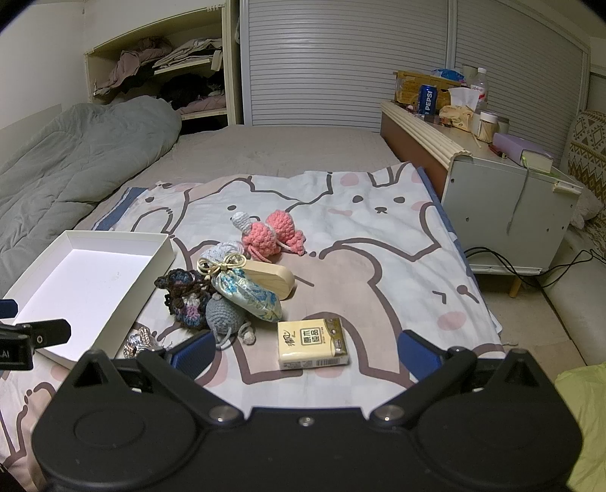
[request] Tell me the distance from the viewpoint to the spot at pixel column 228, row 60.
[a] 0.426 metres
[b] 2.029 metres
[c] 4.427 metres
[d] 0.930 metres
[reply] d
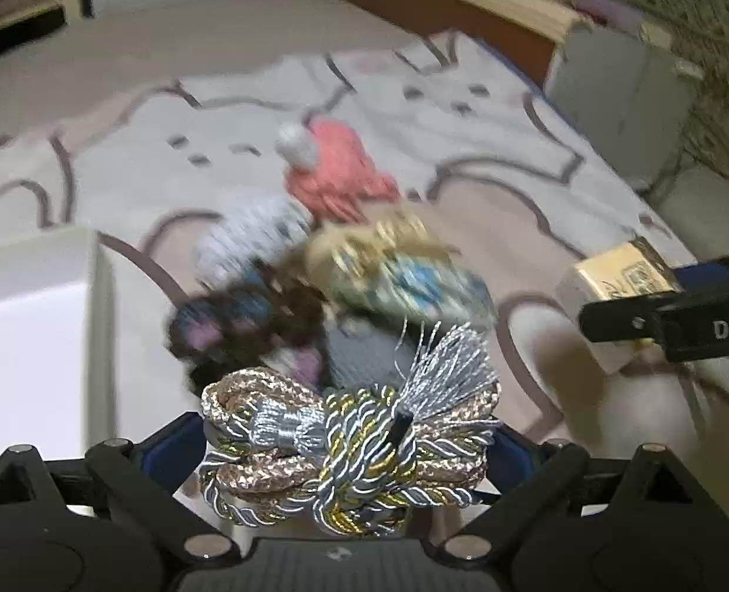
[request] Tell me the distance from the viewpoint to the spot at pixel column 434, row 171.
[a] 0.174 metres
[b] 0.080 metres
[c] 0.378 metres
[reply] c
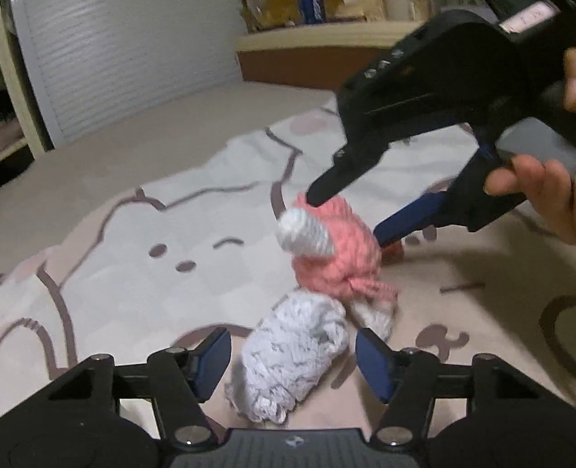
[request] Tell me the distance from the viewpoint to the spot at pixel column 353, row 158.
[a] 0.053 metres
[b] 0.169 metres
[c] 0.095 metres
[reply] b
